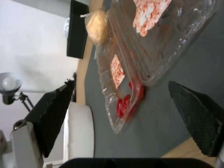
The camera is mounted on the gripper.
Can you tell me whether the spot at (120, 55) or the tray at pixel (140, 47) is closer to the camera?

The tray at pixel (140, 47)

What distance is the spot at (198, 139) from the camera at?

0.082m

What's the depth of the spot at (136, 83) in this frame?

0.196m

